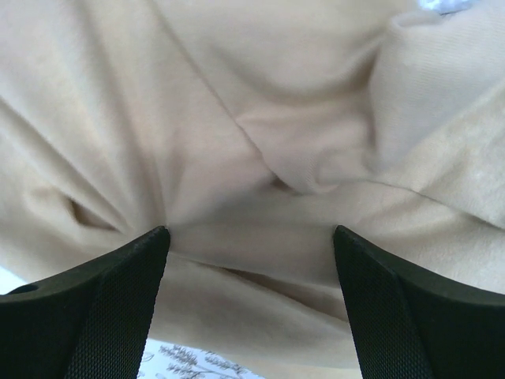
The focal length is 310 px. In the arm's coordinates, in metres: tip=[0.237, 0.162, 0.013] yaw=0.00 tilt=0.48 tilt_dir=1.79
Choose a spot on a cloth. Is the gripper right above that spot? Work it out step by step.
Cloth: pixel (249, 126)
Where the gripper would land: (249, 232)
Error right in the image: about 0.000 m
Error up in the image: about 0.051 m
Image right, in the arm's axes = (cos(yaw), sin(yaw)) = (cos(0.00), sin(0.00)) = (1.000, 0.000)
Image up, in the arm's axes = (-sin(yaw), cos(yaw)) = (0.000, 1.000)
Move = error right * image right + error up * image up = 0.000 * (1.000, 0.000) + 0.051 * (0.000, 1.000) = (0.000, 0.051) m
New position = tip + move = (0.237, 0.162) + (0.000, 0.051) = (0.237, 0.213) m
Length of the move = sqrt(0.000^2 + 0.051^2) = 0.051 m
Lined up (within 0.02 m)? 0.051 >= 0.02, so no
